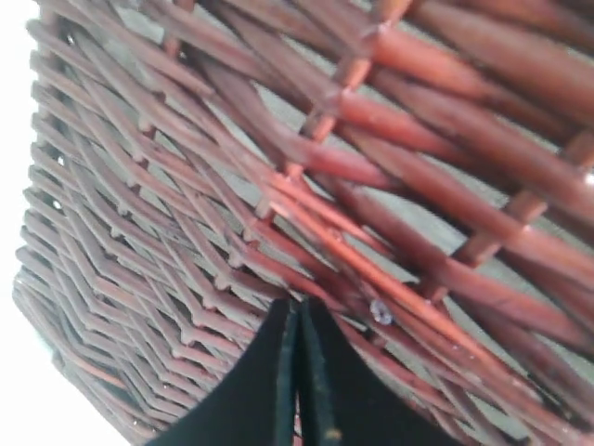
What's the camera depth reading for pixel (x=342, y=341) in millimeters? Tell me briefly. Close to 93 millimetres.
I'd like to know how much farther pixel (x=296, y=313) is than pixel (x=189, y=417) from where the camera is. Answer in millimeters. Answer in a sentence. Pixel (x=296, y=313) is farther by 39 millimetres.
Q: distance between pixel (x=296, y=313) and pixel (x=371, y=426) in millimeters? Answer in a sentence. The distance is about 43 millimetres.
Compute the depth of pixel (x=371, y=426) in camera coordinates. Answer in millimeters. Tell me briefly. About 65 millimetres from the camera.
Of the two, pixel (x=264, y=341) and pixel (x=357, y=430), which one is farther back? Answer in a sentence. I'd go with pixel (x=264, y=341).
